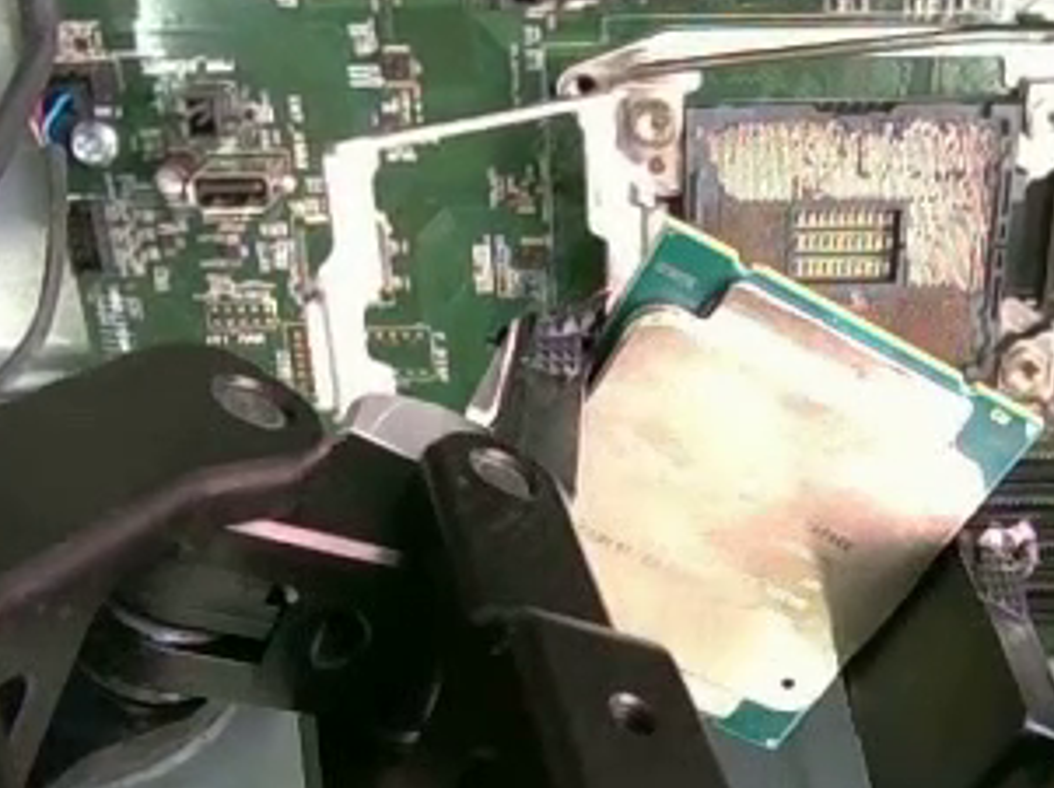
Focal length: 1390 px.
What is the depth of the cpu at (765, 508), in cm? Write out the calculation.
Actual size ≈ 4.1 cm
Opposite edges: (581, 409), (911, 587)
Size in the image = sqrt((911 - 581)^2 + (587 - 409)^2) = 375 px
Distance = focal length * actual size / size in the image = 1390 * 4.1 / 375 = 15.2 cm
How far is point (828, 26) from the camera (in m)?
0.236
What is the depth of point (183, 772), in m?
0.270
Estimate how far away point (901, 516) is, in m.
0.151
